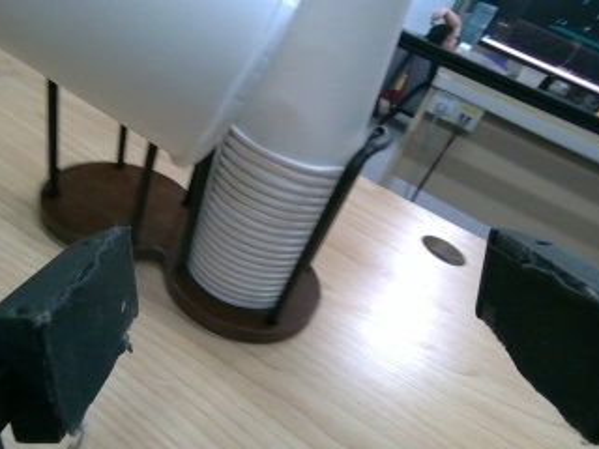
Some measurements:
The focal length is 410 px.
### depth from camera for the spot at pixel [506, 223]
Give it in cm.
Close to 149.7 centimetres.

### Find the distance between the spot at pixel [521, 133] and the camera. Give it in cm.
I'd estimate 138.0 centimetres.

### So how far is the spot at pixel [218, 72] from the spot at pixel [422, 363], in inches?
~9.6 inches

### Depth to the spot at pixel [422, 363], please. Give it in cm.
It's roughly 27.9 centimetres from the lens.

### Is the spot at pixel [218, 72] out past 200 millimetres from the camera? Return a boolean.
False

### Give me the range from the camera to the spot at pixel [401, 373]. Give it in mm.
Its depth is about 264 millimetres.

